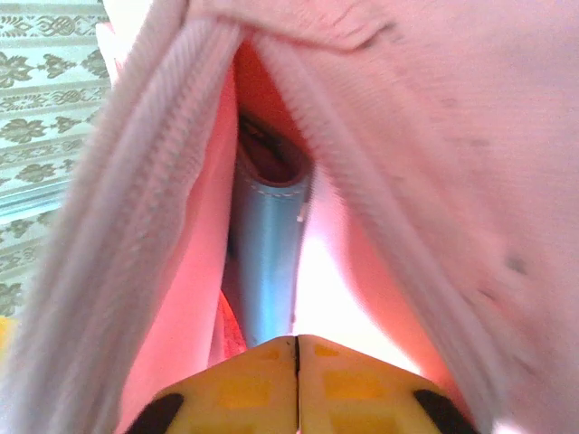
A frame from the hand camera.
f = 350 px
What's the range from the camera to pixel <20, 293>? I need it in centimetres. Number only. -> 69.3
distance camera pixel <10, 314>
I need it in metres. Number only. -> 0.670
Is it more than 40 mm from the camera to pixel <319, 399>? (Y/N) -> Y
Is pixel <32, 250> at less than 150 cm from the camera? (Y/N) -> Y
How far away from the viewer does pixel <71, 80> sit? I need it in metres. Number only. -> 0.556
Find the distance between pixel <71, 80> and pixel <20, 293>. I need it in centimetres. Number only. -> 43.6
